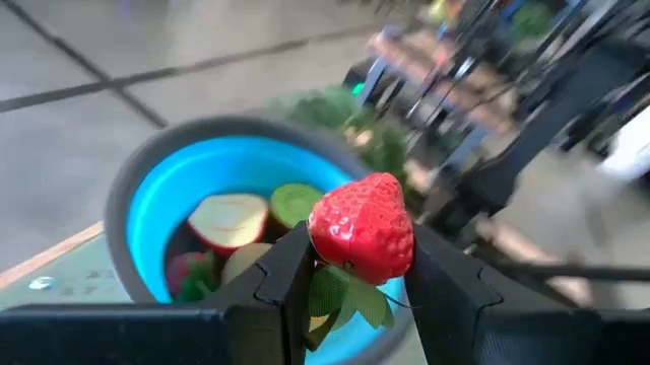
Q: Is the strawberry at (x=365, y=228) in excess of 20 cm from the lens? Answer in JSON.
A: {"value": false}
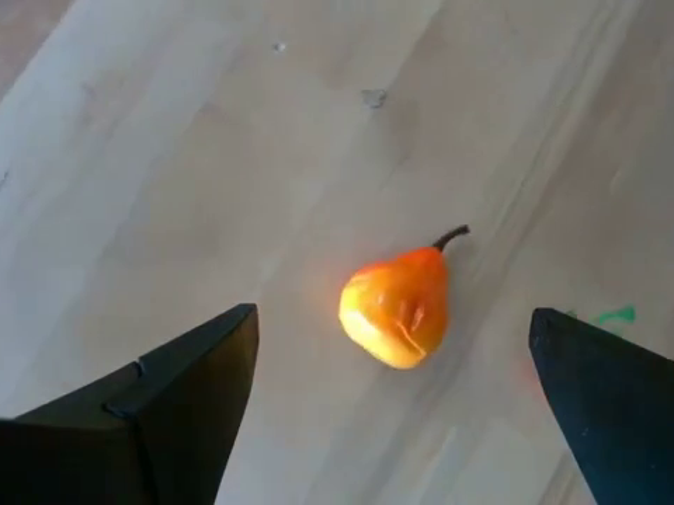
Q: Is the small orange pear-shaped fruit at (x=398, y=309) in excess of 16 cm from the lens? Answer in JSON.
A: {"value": false}
